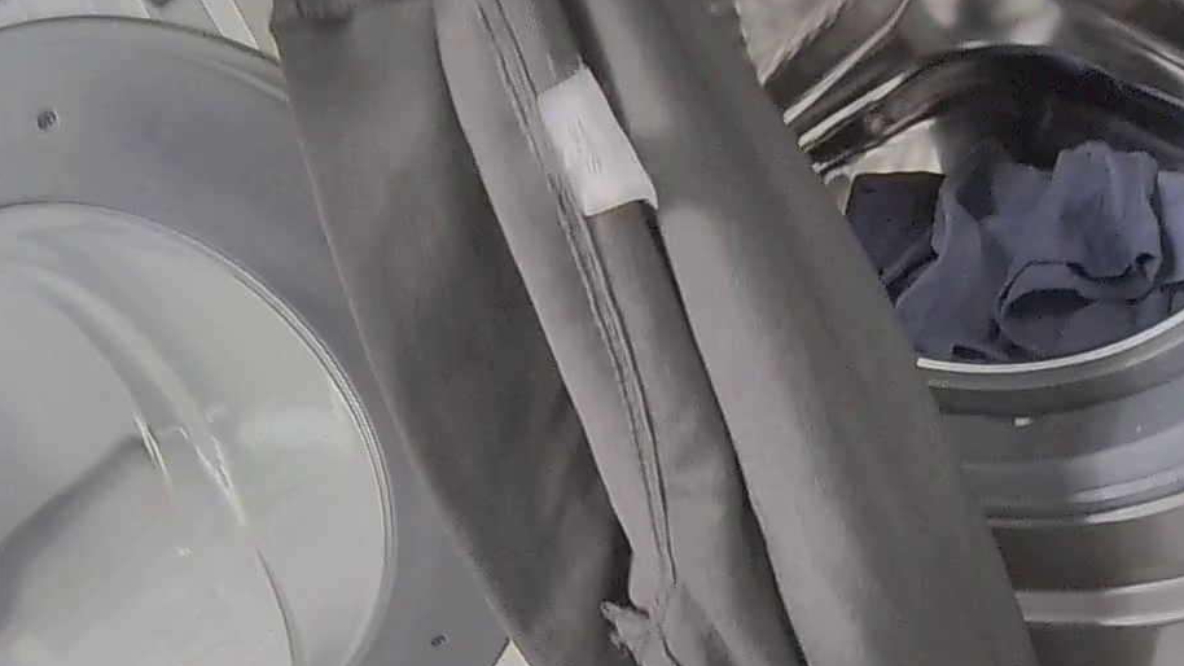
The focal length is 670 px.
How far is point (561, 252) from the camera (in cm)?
12.5
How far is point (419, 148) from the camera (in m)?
0.132
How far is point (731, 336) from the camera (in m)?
0.128
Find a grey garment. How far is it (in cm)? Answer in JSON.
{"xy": [670, 425], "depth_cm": 13.4}
